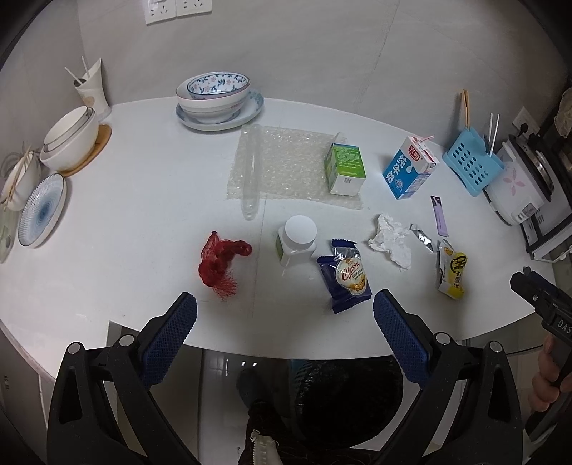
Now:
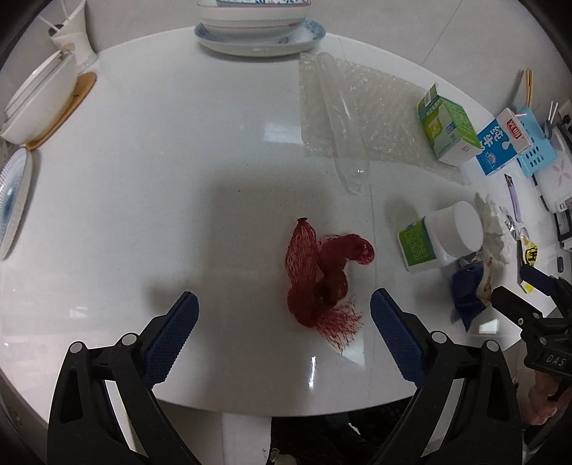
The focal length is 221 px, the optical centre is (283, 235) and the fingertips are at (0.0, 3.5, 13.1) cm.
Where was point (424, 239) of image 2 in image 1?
[280, 241]
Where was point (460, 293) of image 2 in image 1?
[332, 285]
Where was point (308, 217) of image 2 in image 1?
[217, 231]
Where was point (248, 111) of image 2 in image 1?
[201, 172]
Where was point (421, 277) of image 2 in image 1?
[294, 270]
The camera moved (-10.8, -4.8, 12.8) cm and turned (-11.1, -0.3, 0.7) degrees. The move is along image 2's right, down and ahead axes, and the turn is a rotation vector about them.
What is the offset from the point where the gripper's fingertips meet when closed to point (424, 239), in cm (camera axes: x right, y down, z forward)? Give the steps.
In image 1: (280, 241)
Lens distortion: too large to triangulate
Estimated depth ≈ 13.9 cm
Right of the camera ≈ 10.4 cm
Down from the camera ≈ 0.3 cm
From the fingertips = (right, down, depth) - fingertips = (10.4, 0.3, 13.9) - (0.0, 3.5, 13.1) = (10.4, -3.2, 0.8) cm
Would closing now pinch that exact spot? no
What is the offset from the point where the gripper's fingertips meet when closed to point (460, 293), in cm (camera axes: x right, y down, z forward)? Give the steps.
In image 1: (332, 285)
Lens distortion: too large to triangulate
Estimated depth ≈ 15.7 cm
Right of the camera ≈ 17.1 cm
Down from the camera ≈ 5.7 cm
From the fingertips = (right, down, depth) - fingertips = (17.1, 5.7, 15.7) - (0.0, 3.5, 13.1) = (17.1, 2.2, 2.6) cm
Would closing now pinch that exact spot? no
